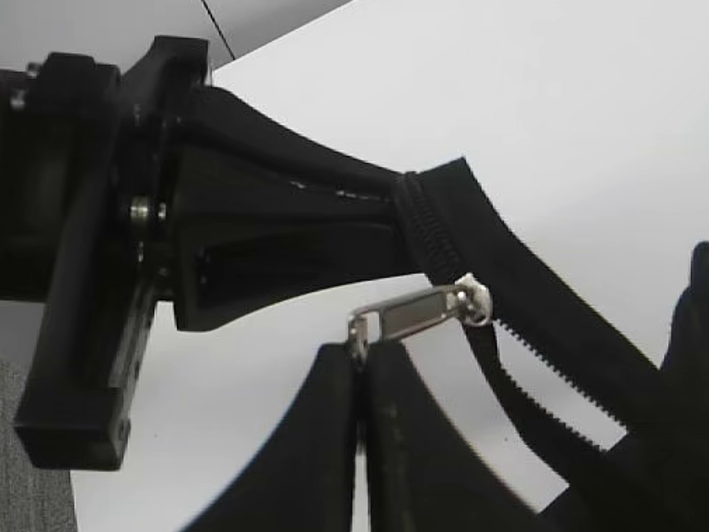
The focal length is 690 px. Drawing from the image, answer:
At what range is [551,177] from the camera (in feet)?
1.371

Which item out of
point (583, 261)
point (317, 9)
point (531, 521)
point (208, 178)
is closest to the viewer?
point (531, 521)

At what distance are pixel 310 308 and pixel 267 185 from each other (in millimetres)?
260

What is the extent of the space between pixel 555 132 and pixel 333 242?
303 millimetres

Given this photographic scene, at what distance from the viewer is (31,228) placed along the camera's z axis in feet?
0.535

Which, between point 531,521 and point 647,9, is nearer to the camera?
point 531,521

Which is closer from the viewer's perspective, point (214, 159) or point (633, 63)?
point (214, 159)

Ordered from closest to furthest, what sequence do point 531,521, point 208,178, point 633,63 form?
1. point 531,521
2. point 208,178
3. point 633,63

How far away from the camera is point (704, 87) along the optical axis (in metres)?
0.414

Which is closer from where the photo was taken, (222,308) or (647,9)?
(222,308)

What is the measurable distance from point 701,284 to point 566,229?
22.6 centimetres

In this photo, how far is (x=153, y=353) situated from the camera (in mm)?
455

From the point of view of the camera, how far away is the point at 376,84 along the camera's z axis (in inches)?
20.82

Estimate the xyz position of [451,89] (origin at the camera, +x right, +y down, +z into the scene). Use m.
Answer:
(0.070, -0.128, 0.495)

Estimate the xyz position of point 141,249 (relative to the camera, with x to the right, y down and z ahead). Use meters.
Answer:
(-0.052, -0.004, 0.169)

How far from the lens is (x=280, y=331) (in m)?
0.427

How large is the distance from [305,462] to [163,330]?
400 millimetres

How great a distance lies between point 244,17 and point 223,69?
0.212 feet

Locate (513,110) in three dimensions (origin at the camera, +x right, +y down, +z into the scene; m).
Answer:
(0.107, -0.105, 0.461)

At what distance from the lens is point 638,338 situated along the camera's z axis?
34.4 cm

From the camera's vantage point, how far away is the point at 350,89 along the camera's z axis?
21.13 inches

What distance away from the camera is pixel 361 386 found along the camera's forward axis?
105mm
